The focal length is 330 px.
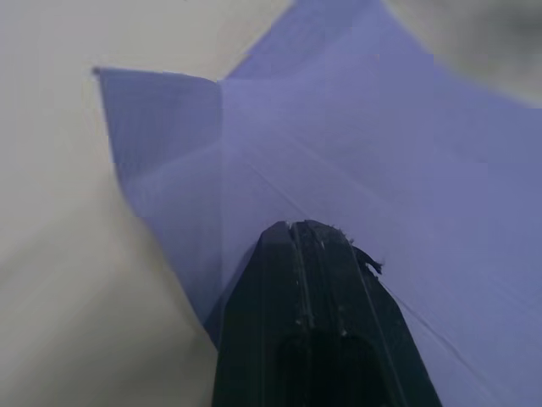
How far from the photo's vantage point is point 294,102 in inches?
5.07

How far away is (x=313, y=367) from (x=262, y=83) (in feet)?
0.35

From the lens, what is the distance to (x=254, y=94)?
0.415 feet

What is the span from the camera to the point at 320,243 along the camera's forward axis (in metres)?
0.07

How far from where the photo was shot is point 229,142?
0.371 ft

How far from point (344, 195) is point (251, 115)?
44 millimetres

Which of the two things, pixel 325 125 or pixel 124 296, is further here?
pixel 325 125

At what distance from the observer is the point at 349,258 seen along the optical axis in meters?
0.07

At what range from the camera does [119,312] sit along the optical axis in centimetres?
8.4

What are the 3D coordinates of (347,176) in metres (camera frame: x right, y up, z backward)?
(0.027, 0.009, -0.117)

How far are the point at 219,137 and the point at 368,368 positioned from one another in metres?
0.08

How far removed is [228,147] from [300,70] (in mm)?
51

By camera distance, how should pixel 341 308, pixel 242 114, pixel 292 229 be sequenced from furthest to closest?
pixel 242 114
pixel 292 229
pixel 341 308

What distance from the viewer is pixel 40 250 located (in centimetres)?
8.9

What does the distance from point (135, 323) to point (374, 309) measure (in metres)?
0.06

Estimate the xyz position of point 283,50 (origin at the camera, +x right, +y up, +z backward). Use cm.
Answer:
(0.5, 6.4, -14.0)

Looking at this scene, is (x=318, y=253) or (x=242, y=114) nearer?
(x=318, y=253)

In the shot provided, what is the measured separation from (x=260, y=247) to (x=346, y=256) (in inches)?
0.77

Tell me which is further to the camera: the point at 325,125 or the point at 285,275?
the point at 325,125

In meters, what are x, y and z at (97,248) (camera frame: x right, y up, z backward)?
(-0.047, -0.012, -0.090)

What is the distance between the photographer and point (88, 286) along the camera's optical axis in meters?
0.09

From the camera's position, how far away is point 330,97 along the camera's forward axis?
133 mm

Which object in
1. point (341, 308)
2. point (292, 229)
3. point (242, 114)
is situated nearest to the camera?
point (341, 308)
